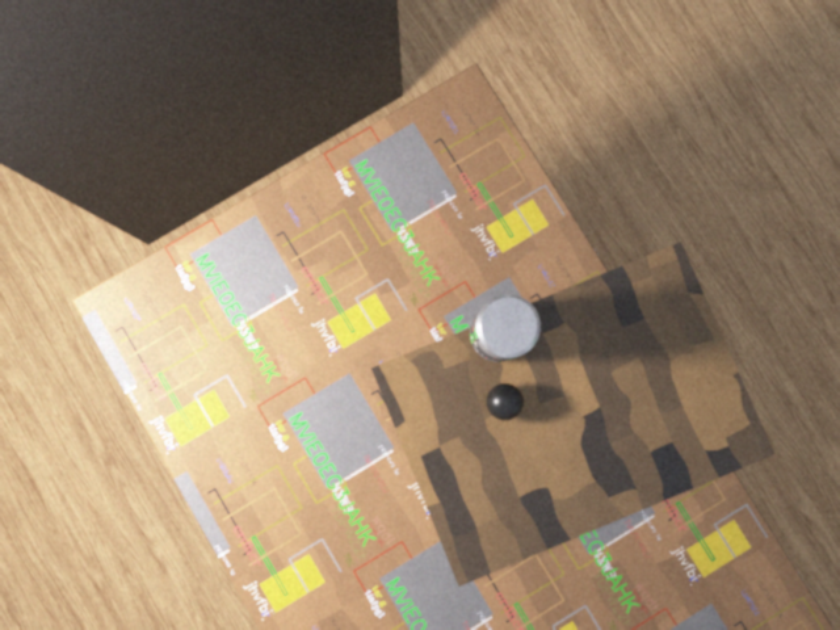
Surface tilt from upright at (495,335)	90°
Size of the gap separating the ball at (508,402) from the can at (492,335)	2.5 cm
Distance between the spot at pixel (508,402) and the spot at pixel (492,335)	10.8 cm
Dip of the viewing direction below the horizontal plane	85°
